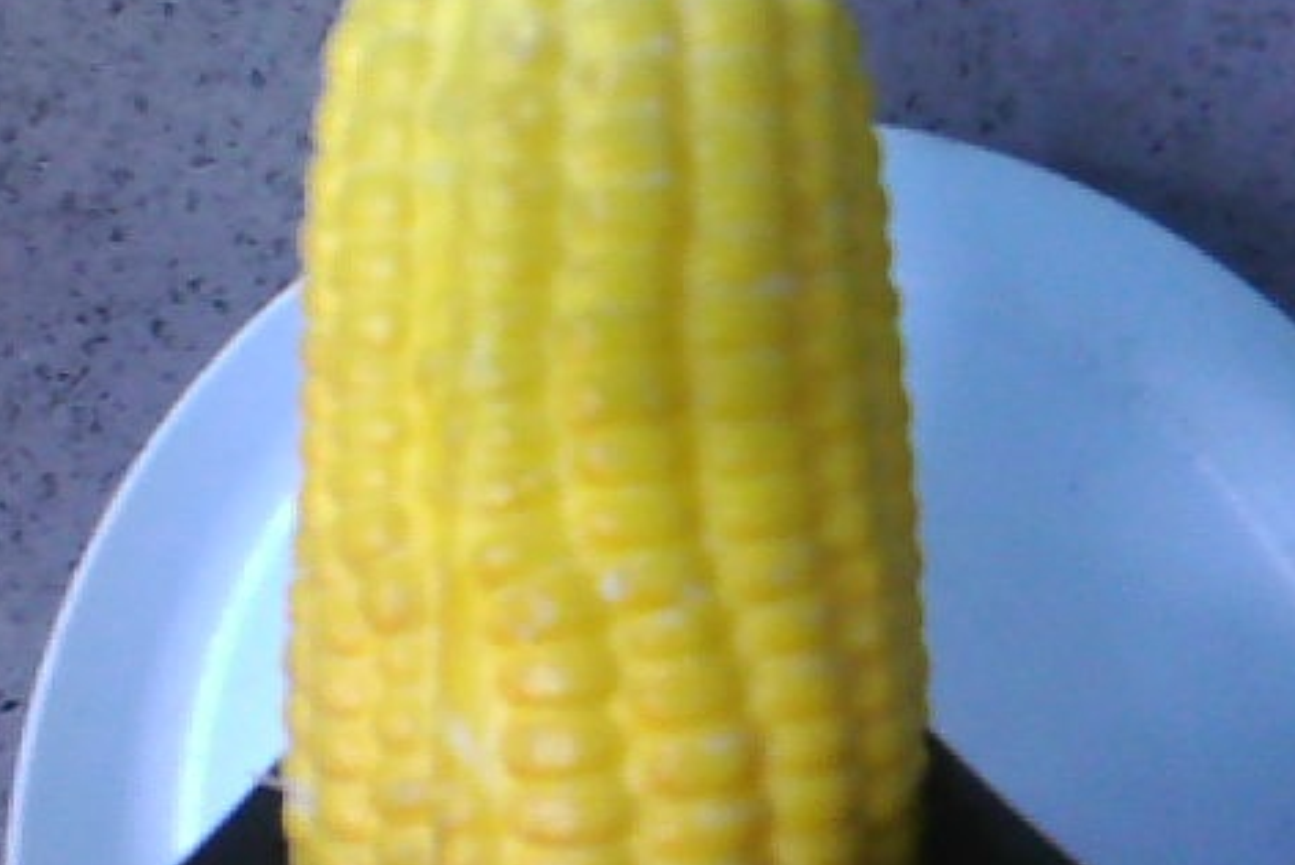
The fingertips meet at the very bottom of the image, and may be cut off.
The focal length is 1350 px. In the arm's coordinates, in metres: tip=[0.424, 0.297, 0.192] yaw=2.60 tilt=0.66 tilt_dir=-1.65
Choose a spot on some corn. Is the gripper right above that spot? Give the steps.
Corn: pixel (604, 764)
Going straight down, the gripper lands at: (621, 831)
Error right in the image ≈ 0.012 m
Error up in the image ≈ 0.006 m
Image right, in the arm's axes = (cos(yaw), sin(yaw)) = (cos(2.60), sin(2.60)) = (-0.857, 0.516)
Image up, in the arm's axes = (-sin(yaw), cos(yaw)) = (-0.516, -0.857)
Move = error right × image right + error up × image up = 0.012 × (-0.857, 0.516) + 0.006 × (-0.516, -0.857) = (-0.013, 0.001) m
Target = tip + move = (0.424, 0.297) + (-0.013, 0.001) = (0.411, 0.298) m
Length of the move = √((-0.013)² + 0.001²) = 0.013 m
Lined up (within 0.02 m)? 0.013 < 0.02, so yes
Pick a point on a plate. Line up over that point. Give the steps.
Plate: pixel (1203, 572)
Going straight down, the gripper lands at: (621, 831)
Error right in the image ≈ 0.053 m
Error up in the image ≈ 0.027 m
Image right, in the arm's axes = (cos(yaw), sin(yaw)) = (cos(2.60), sin(2.60)) = (-0.857, 0.516)
Image up, in the arm's axes = (-sin(yaw), cos(yaw)) = (-0.516, -0.857)
Move = error right × image right + error up × image up = 0.053 × (-0.857, 0.516) + 0.027 × (-0.516, -0.857) = (-0.059, 0.004) m
Target = tip + move = (0.424, 0.297) + (-0.059, 0.004) = (0.365, 0.301) m
Length of the move = √((-0.059)² + 0.004²) = 0.059 m
Already lined up (within 0.02 m)? 0.059 ≥ 0.02, so no
